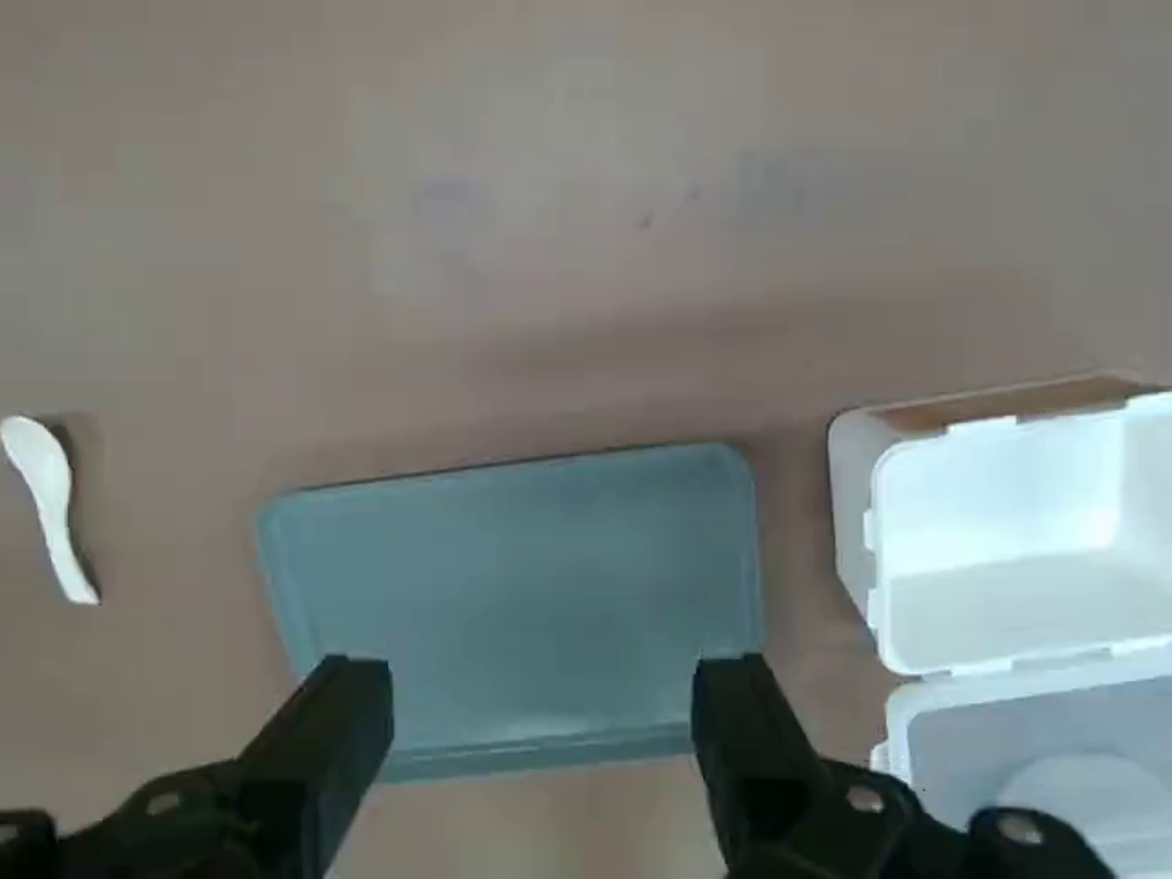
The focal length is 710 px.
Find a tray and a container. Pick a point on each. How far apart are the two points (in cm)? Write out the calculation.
Tray: pixel (522, 594), depth: about 51.9 cm
Container: pixel (1015, 548), depth: about 50.7 cm
Gap across the image: about 35.8 cm
Depth gap = 51.9 - 50.7 = 1.2 cm
Total distance = sqrt(gap across the image^2 + depth gap^2) = sqrt(35.8^2 + 1.2^2) = 35.8 cm
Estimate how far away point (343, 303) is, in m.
0.46
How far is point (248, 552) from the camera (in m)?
0.51
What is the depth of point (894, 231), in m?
0.45
